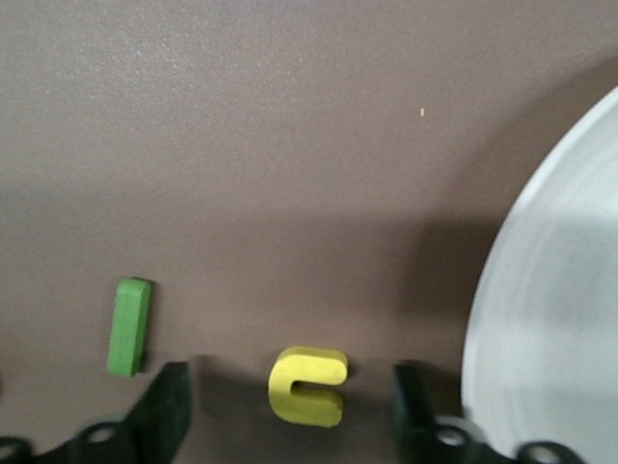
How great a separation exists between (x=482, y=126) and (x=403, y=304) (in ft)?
0.198

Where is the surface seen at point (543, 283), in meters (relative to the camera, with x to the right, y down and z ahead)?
(0.068, 0.015, 0.140)

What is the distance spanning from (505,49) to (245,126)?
82 mm

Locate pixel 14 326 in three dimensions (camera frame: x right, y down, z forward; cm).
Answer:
(-10.0, 3.2, 16.9)

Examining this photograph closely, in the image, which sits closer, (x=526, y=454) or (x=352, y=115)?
(x=526, y=454)

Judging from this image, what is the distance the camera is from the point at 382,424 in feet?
0.529

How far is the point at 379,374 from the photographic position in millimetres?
159

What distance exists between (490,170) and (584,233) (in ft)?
0.106

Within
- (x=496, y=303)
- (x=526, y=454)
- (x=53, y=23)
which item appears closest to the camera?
(x=526, y=454)

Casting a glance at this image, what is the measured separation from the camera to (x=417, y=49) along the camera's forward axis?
0.470 ft

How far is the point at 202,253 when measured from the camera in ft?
0.521

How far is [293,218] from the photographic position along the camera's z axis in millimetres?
154

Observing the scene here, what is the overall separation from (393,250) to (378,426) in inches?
2.32

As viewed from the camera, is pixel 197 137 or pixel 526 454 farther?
pixel 197 137

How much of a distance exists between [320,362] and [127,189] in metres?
0.083

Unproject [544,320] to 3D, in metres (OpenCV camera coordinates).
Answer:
(0.070, 0.026, 0.143)

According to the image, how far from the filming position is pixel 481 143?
14.5cm

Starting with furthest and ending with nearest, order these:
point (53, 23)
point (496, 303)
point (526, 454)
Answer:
point (53, 23), point (496, 303), point (526, 454)

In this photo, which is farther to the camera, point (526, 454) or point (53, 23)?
point (53, 23)

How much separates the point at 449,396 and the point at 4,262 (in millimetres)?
154

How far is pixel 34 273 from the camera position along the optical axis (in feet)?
0.542

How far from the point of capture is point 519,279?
0.446ft

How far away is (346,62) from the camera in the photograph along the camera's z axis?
14.6cm
